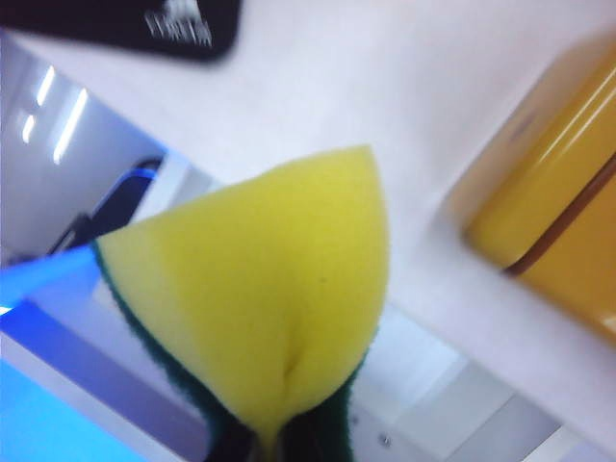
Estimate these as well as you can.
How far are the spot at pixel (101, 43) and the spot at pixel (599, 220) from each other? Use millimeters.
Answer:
Close to 209 mm.
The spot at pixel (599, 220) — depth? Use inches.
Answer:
4.8 in or so.
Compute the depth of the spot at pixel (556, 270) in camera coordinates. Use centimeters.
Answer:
12.8 cm.
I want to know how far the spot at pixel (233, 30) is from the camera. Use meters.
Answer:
Approximately 0.187 m.
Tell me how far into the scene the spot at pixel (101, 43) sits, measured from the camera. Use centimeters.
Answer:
Approximately 20.0 cm.
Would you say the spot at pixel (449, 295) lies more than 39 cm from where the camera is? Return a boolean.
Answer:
False
